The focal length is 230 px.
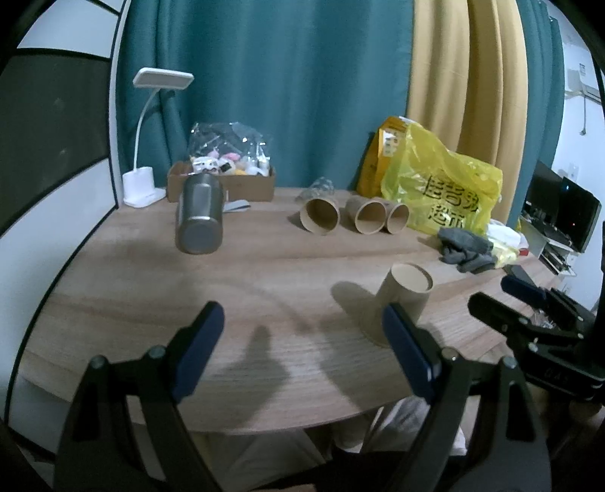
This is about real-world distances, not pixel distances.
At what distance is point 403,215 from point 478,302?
0.399m

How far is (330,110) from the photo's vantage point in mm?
559

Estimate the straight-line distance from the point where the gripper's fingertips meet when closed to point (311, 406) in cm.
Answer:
12.0

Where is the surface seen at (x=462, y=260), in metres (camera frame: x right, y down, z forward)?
(0.330, 0.031, 0.393)

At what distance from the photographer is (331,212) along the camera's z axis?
443mm

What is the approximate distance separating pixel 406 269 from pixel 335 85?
534mm

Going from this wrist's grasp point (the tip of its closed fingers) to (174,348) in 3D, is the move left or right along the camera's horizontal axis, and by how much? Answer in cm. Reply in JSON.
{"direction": "left", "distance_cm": 4.8}

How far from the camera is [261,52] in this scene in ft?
1.406

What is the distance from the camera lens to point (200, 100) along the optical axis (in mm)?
463

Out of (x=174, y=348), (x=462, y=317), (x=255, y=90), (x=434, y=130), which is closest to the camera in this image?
(x=174, y=348)

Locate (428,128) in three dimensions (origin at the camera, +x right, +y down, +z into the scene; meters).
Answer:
(0.431, -0.392, 0.628)

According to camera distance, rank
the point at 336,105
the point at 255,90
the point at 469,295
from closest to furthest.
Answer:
the point at 469,295, the point at 255,90, the point at 336,105

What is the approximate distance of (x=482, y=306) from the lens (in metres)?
0.121

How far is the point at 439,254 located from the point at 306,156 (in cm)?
44.9

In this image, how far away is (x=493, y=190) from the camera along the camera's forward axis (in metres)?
0.373

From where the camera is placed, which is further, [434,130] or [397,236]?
[434,130]

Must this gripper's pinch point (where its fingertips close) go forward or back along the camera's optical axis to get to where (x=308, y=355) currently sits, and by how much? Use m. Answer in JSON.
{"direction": "forward", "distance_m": 0.093}

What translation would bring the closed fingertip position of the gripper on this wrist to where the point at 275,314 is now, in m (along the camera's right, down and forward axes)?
(-0.031, 0.048, 0.136)

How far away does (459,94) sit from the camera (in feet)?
1.764

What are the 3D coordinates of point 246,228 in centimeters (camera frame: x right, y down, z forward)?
(-10.4, -3.2, 43.0)

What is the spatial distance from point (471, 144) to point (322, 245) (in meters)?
0.754

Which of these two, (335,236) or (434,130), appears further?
(434,130)

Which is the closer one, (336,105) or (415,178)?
(415,178)

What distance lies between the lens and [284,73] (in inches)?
19.10

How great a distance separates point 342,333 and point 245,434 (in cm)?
15.5

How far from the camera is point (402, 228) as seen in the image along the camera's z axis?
0.496 metres

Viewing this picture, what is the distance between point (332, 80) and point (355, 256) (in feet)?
1.564
